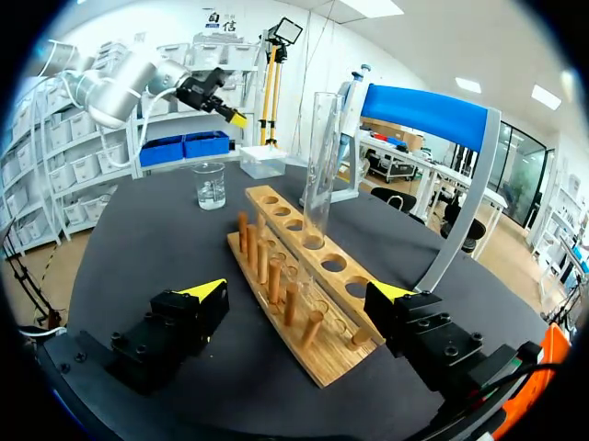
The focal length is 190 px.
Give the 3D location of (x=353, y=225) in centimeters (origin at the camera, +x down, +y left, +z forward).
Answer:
(2.1, -10.7, 36.6)

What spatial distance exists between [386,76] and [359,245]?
415.3 cm

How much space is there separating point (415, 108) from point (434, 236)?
280mm

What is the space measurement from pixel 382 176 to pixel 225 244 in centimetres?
350.5

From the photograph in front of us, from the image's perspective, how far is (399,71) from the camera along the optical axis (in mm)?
2981

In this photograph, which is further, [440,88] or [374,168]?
[440,88]

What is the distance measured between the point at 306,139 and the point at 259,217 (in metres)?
2.709

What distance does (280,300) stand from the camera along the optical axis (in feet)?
0.631

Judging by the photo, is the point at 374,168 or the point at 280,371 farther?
the point at 374,168

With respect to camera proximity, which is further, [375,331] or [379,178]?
[379,178]

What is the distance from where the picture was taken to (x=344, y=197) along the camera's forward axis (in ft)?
1.501

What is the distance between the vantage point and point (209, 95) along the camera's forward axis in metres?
0.344

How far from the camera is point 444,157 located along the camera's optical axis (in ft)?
13.976

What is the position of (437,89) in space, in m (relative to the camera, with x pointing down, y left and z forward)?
(-3.660, -4.071, 3.673)

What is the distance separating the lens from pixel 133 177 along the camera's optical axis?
48.96 inches

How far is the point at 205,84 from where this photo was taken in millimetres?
325

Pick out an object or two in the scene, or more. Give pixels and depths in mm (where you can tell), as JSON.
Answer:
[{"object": "tube", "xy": [320, 164], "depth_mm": 138}, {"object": "rack", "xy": [295, 276]}]

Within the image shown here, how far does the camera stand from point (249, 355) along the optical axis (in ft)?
0.479
